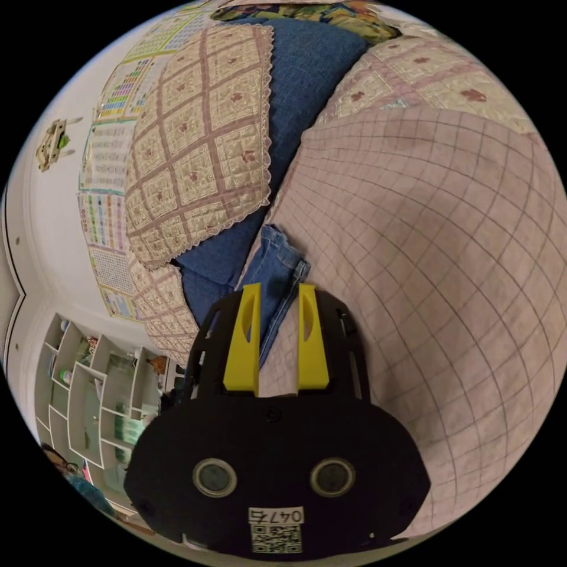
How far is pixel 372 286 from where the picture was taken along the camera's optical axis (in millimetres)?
140

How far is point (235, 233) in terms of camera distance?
525 millimetres

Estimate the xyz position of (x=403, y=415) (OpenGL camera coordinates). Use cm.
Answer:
(8.8, -9.7, -8.2)

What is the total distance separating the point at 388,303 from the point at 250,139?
478mm

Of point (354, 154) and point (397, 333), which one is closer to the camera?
point (397, 333)

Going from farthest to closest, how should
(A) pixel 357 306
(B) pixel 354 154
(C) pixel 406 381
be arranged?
(B) pixel 354 154, (A) pixel 357 306, (C) pixel 406 381

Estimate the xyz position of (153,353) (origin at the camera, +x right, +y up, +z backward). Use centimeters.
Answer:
(-183.6, -92.7, -173.9)

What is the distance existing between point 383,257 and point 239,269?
60.6 cm

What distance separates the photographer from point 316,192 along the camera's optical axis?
26.1cm

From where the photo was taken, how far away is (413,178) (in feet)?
0.333

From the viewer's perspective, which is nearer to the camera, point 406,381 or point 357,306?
point 406,381

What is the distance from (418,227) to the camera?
10.2 cm

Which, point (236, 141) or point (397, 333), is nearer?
point (397, 333)

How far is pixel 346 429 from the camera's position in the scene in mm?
40

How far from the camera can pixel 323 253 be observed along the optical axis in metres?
0.220

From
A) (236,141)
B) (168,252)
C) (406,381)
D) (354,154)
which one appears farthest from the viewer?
(168,252)

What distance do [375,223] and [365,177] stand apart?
0.069 meters

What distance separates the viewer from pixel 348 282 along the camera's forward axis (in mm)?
170

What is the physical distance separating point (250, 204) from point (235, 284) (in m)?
0.411

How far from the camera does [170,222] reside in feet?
1.673

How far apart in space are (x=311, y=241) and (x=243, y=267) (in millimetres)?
479

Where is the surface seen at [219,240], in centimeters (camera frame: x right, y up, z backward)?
(-23.1, 15.7, -53.3)

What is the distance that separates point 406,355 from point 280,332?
20.8 centimetres
